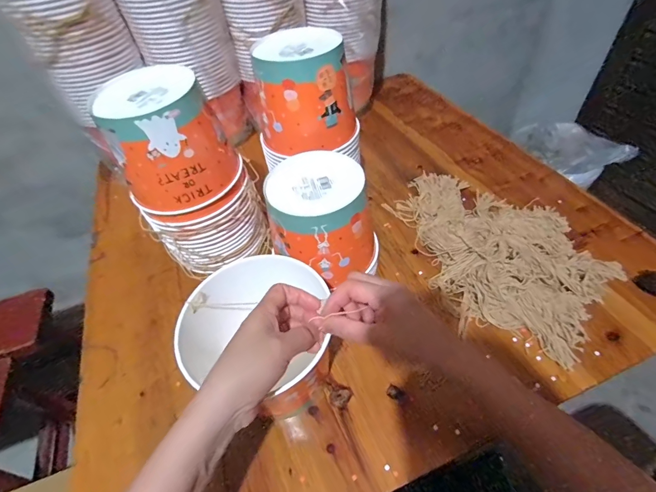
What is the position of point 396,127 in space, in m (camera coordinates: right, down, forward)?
(0.156, -0.271, 0.790)

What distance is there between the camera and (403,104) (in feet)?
2.780

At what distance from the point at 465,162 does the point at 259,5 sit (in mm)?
486

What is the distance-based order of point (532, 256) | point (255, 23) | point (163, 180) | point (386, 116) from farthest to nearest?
1. point (386, 116)
2. point (255, 23)
3. point (532, 256)
4. point (163, 180)

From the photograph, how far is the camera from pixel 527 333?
17.59 inches

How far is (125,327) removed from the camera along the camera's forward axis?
52.1 cm

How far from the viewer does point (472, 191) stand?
0.626 m

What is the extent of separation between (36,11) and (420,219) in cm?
67.5

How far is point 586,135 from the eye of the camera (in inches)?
43.83

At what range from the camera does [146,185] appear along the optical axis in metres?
0.444

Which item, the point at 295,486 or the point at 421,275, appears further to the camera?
the point at 421,275

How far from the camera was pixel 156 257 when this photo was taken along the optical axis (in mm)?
607

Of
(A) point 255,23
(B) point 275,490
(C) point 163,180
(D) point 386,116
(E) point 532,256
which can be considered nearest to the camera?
(B) point 275,490

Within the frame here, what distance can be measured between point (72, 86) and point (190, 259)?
1.237 feet

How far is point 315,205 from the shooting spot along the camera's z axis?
42.1cm

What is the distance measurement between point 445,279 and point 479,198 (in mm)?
195

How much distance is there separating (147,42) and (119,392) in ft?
1.904

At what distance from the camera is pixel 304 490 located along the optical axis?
37.0 cm

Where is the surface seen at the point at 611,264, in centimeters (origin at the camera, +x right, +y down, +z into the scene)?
(40.3, 2.7, 49.2)

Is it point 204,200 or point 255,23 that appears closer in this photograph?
point 204,200

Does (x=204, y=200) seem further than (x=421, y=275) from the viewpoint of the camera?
No

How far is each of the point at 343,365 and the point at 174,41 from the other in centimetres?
61.4

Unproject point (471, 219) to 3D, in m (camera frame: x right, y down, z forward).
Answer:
(0.235, -0.043, 0.565)
